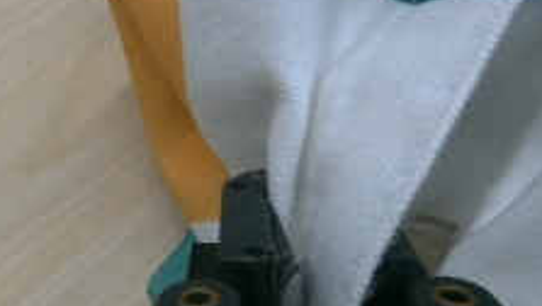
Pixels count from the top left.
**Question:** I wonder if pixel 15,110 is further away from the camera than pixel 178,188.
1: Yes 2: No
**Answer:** 1

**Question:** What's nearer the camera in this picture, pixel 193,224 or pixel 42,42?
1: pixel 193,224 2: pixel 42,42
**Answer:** 1

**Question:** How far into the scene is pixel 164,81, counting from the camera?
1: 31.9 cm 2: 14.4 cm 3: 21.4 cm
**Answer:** 2

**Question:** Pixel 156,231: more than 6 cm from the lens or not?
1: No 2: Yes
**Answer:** 2

